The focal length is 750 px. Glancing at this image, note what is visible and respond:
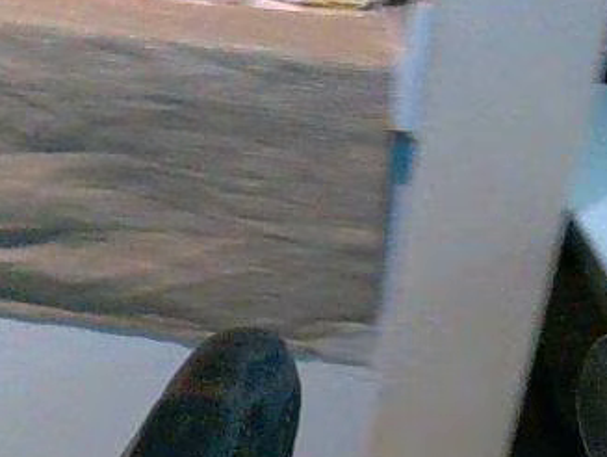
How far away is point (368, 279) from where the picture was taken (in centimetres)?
42.4

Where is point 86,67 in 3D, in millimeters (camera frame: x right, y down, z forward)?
(-110, -81, 406)

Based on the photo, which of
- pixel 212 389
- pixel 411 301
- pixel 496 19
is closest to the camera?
pixel 212 389

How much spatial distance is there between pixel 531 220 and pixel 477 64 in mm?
89

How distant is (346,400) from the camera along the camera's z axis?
1.533 ft

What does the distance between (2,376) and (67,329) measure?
0.067m

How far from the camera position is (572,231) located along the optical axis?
43.0 cm

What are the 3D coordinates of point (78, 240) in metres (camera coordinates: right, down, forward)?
(-0.128, 0.008, 0.448)

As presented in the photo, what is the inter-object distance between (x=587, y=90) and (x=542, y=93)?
0.022 m

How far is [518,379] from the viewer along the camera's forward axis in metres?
0.435

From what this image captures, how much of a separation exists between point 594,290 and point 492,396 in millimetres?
100

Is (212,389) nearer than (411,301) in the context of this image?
Yes

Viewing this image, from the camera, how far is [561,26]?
1.175ft

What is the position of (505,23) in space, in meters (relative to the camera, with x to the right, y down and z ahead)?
(0.098, -0.099, 0.363)

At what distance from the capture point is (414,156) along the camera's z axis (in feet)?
1.296

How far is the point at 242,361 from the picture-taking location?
87 millimetres

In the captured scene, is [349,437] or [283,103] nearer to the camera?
[283,103]

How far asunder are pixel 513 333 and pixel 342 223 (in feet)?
0.391

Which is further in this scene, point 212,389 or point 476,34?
point 476,34

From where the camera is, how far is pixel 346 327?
44.2 cm

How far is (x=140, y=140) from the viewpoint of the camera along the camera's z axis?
0.415 meters

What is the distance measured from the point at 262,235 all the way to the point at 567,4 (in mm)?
197

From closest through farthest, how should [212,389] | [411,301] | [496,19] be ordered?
1. [212,389]
2. [496,19]
3. [411,301]
